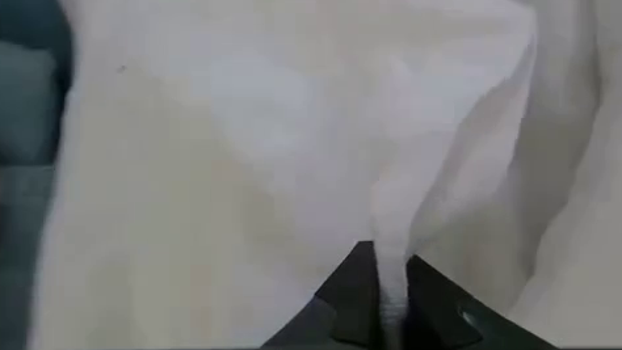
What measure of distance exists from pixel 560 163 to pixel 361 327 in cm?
12.9

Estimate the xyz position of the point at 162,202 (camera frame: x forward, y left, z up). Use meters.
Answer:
(0.167, 0.057, -0.011)

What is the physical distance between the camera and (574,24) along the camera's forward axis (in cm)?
14.9

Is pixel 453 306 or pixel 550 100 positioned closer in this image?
pixel 453 306

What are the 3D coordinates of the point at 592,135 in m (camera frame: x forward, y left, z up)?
(0.153, -0.106, 0.015)

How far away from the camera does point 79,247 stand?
0.17m

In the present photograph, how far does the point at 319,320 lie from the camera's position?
0.07 m

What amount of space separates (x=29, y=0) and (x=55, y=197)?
9.0 cm

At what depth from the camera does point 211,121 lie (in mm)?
160

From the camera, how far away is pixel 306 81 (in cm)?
15.6

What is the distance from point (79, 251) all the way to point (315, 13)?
0.13 m

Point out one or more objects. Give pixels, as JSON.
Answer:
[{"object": "white cloth", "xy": [393, 233]}]

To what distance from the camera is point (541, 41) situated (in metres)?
0.15

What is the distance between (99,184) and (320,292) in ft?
0.42

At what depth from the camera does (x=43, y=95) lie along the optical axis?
0.600ft

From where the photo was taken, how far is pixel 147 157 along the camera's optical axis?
0.17m

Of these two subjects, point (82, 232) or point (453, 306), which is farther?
point (82, 232)
